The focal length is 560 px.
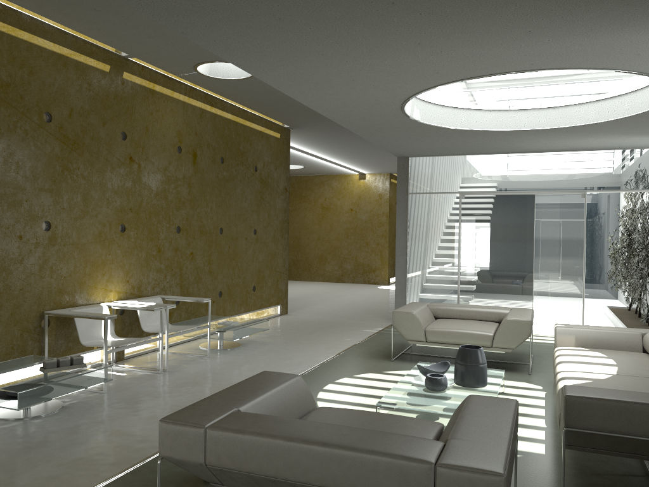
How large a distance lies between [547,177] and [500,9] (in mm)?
5579

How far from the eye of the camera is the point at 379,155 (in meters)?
13.0

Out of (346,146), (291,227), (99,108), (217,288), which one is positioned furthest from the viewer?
(291,227)

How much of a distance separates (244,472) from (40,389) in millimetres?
2371

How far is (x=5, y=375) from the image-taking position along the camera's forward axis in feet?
14.0

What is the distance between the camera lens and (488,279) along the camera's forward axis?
8.55m

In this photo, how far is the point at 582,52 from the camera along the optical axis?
3905 millimetres

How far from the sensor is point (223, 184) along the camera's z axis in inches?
315

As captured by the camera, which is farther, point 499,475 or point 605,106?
point 605,106

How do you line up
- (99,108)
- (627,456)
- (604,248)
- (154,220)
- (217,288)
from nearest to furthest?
(627,456) → (99,108) → (154,220) → (217,288) → (604,248)

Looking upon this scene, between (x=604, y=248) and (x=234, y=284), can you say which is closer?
(x=234, y=284)

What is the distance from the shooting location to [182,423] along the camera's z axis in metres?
2.45

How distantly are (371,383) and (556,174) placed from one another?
4749 mm

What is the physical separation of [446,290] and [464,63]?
5.15 m

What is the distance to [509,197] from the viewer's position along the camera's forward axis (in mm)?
8440

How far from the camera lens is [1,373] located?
4317 mm

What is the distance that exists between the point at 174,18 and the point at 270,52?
0.80m

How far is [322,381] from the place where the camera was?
5.41 m

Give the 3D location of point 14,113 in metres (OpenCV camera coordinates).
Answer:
(-2.67, -1.12, 4.84)

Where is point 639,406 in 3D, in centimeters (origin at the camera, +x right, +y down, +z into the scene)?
(160, 83, 286)

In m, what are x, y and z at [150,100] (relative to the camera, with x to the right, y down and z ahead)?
(-2.01, -1.65, 6.50)

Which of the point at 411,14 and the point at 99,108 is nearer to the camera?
the point at 411,14

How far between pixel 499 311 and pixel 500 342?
0.79 meters
